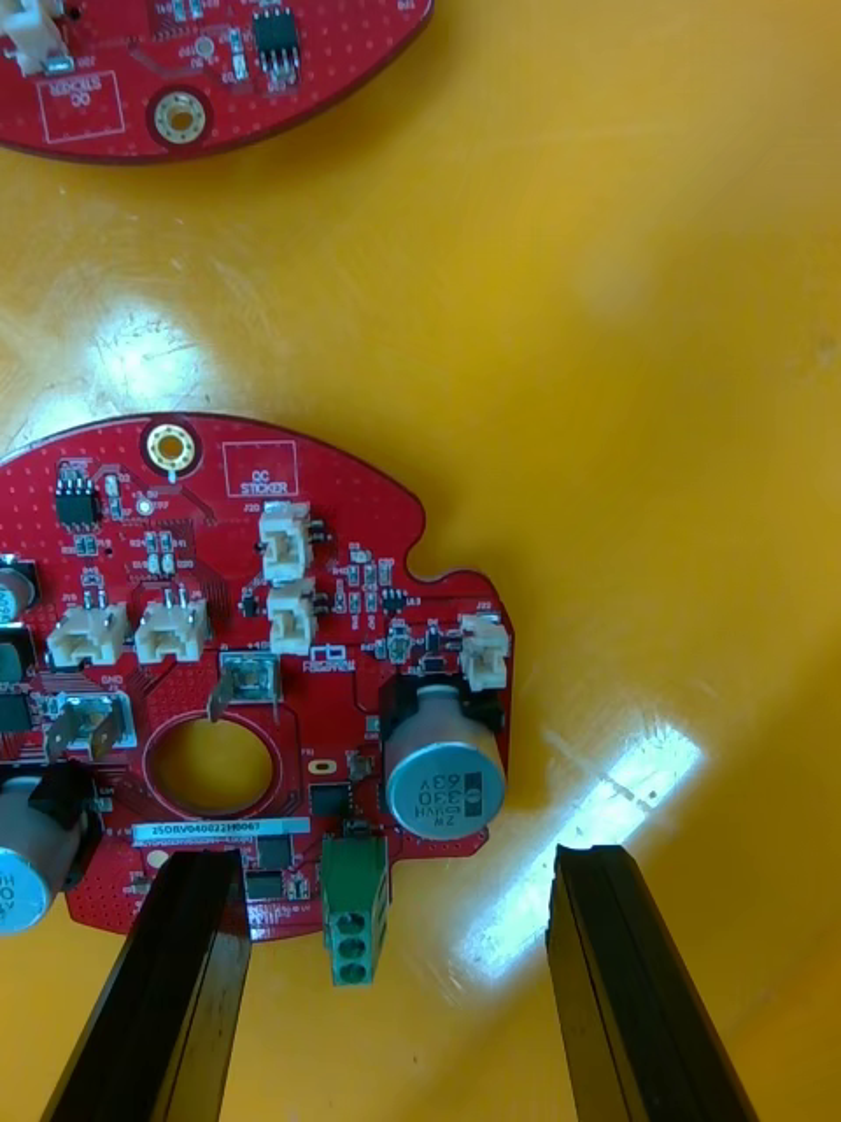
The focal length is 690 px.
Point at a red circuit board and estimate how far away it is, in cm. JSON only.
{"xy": [130, 79], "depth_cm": 8.1}
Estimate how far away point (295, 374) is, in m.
0.10
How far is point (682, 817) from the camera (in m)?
0.12
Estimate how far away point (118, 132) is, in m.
0.08
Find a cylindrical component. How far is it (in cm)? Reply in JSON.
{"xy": [437, 774], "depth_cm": 8.8}
